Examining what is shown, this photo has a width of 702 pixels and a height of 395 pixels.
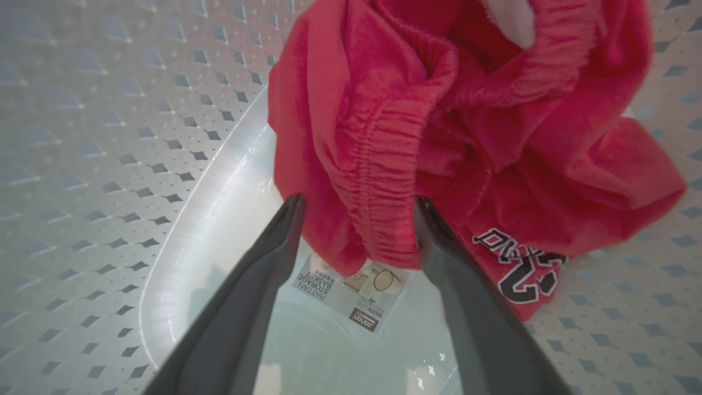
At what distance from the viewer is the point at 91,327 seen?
0.107m

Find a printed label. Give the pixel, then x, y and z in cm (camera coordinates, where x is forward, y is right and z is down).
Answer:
(351, 297), at (16.2, 0.1, 6.5)

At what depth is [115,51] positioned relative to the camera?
74mm

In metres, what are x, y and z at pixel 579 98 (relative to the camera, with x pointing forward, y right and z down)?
(0.087, 0.077, -0.031)

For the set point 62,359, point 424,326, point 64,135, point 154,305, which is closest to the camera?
point 64,135

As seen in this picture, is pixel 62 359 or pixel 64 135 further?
pixel 62 359

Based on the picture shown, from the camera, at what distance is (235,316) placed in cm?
6.1

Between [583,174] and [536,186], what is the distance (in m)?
0.021

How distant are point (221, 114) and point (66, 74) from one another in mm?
62

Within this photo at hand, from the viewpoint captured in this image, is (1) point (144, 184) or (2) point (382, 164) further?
(1) point (144, 184)

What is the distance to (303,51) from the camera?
9.9 cm

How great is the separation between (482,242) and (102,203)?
160mm

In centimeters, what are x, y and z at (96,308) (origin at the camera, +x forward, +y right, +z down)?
(10.8, -10.8, 5.0)

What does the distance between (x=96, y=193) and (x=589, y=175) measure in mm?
176

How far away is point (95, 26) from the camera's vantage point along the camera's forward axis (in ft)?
0.219

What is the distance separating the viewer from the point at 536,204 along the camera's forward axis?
0.392ft

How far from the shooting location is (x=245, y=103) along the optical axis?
13.5 centimetres

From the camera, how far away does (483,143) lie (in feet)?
0.344
